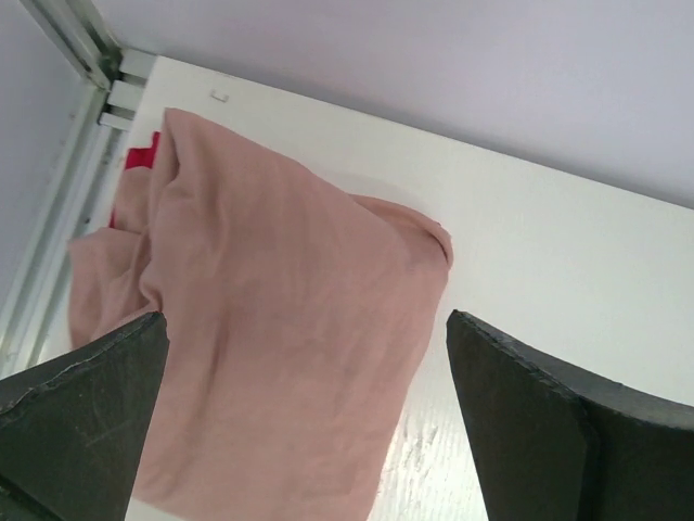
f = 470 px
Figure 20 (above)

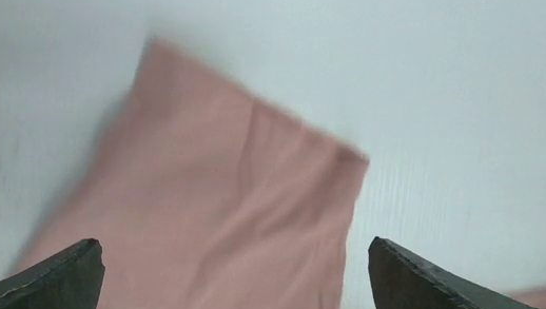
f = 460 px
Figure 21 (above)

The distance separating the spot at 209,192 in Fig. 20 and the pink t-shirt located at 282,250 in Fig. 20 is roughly 56 mm.
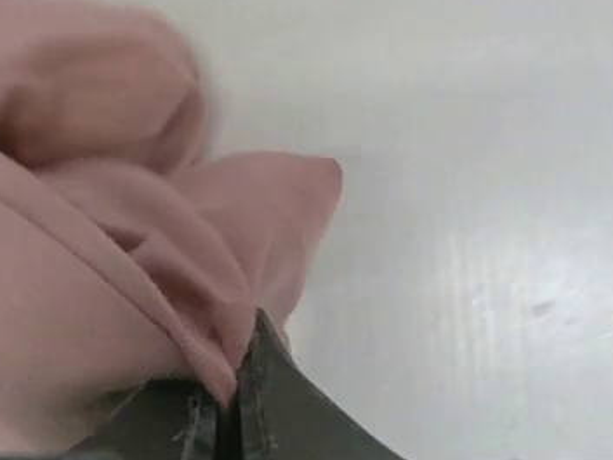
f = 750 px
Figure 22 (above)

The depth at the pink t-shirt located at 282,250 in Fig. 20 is 283 mm.
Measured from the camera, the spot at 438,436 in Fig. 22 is 263 mm away.
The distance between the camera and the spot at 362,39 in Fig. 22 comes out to 265 mm.
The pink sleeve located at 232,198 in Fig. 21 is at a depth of 285 mm.
